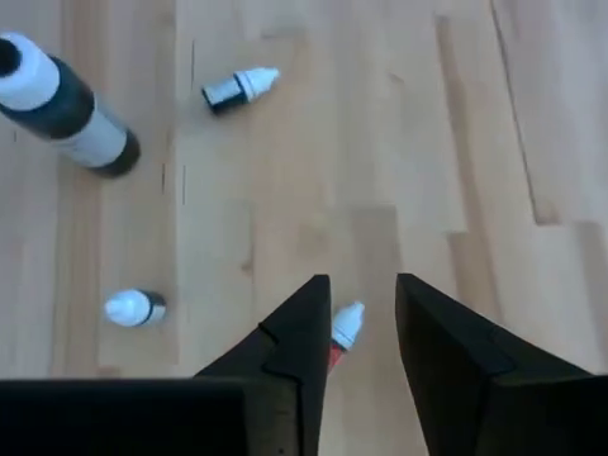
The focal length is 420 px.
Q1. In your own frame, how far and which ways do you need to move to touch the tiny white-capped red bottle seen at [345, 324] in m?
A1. left by 0.004 metres / down by 0.073 metres / forward by 0.097 metres

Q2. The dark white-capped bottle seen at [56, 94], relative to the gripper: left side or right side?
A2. left

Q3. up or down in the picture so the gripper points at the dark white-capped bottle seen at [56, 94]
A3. up

